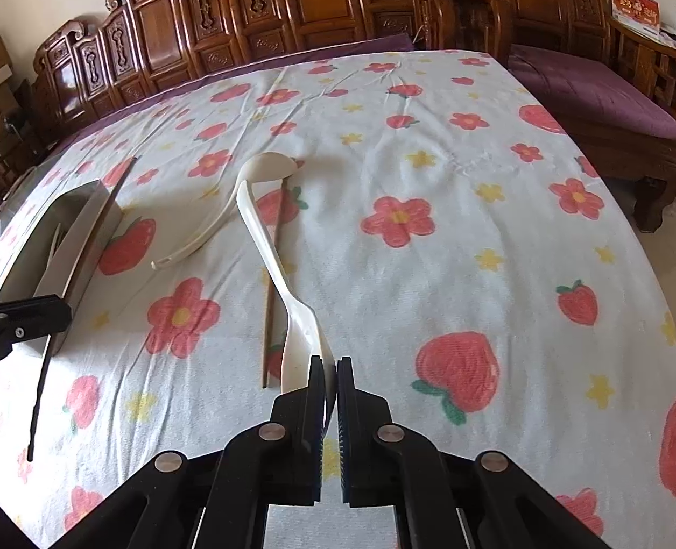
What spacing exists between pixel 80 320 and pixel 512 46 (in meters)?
1.245

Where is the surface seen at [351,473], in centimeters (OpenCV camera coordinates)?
(0.3, 4.6, 6.7)

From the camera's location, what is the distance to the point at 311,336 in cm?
13.7

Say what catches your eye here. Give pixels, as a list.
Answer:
- white spoon [273, 257]

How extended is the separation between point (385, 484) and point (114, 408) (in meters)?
0.216

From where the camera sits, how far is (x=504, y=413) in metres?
0.151

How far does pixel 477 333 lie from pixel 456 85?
1.243 feet

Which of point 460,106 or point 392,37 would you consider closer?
point 460,106

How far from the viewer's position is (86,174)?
0.470 metres

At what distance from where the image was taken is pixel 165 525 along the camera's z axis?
0.045 meters

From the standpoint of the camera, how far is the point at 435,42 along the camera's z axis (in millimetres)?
649

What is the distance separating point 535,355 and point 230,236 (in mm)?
244

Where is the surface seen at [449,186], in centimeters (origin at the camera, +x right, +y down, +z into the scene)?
(9.3, -7.4, 26.2)

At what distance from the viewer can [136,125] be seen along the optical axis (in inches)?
21.92

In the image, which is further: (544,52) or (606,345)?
(544,52)

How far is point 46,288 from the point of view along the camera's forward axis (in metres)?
0.216

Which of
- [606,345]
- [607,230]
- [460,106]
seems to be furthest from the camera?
[460,106]

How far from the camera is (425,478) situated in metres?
0.061
